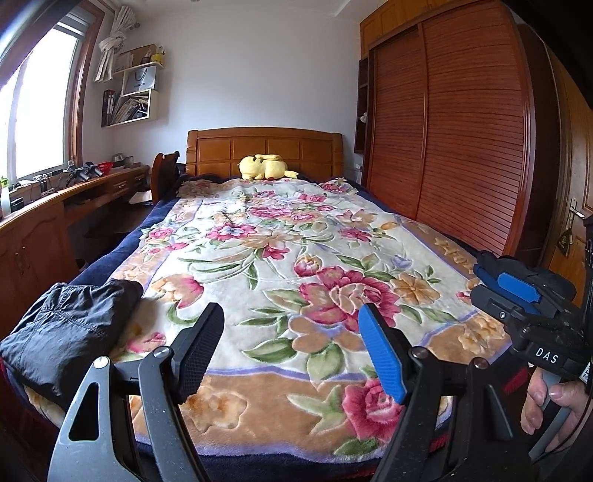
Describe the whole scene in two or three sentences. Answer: A bed with a wooden headboard and a flower-patterned cover fills the middle of the room, with a yellow plush item near the head and a dark folded garment at the near left. A wooden desk with assorted items runs under a window on the left, and a large reddish-brown slatted wardrobe stands on the right. Black gripper jaws reach in from the bottom, and a hand holds another dark device at the right.
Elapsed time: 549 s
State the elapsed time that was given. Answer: 549 s
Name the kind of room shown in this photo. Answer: A bedroom
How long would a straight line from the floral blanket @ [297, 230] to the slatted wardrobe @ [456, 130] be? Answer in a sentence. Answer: They're about 937 millimetres apart.
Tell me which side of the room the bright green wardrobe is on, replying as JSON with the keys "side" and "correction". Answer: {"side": "right", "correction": "The wardrobe is reddish-brown, not bright green."}
